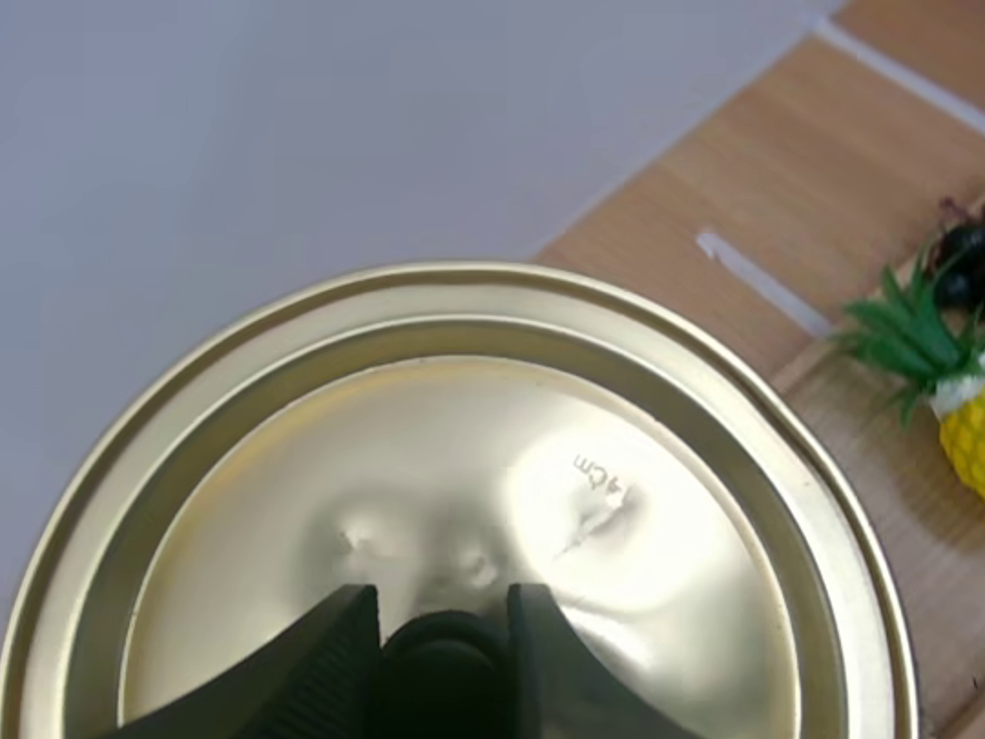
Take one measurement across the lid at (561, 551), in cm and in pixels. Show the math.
True size ~ 15.8 cm
Edge pixels: (66, 493), (892, 591)
Size in pixels = sqrt((892 - 66)**2 + (591 - 493)**2) = 832 px
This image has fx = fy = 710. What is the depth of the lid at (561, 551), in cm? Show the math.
Distance = focal length * true size / size in pixels = 710 * 15.8 / 832 = 13.5 cm
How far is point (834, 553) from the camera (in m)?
0.131
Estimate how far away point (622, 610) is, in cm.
13.7
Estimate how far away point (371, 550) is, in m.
0.142
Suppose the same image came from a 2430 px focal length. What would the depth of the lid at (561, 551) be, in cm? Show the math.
Distance = focal length * true size / size in pixels = 2430 * 15.8 / 832 = 46.1 cm
